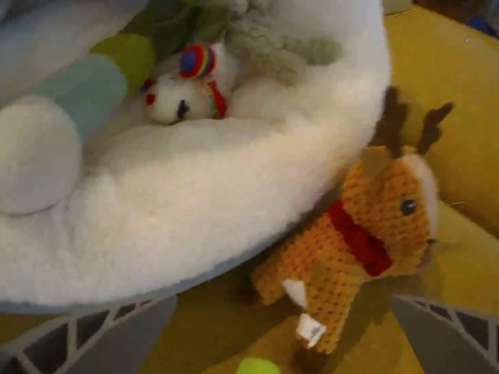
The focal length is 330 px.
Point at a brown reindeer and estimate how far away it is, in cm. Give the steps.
Position in the image: (357, 244)
Edges: (300, 318), (439, 129)
Span in pixels = √((439 − 300)² + (318 − 129)²) = 235 px
Actual span ≈ 16.6 cm
Depth = focal length × actual span / span in pixels = 330 × 16.6 / 235 = 23.3 cm
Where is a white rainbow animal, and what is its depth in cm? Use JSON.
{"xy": [187, 93], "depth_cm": 26.0}
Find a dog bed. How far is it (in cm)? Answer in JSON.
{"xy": [176, 238], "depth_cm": 18.1}
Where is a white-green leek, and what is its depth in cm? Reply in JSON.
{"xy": [55, 116], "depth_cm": 16.0}
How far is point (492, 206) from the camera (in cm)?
39.2
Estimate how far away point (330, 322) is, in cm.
21.7
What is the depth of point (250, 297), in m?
0.265
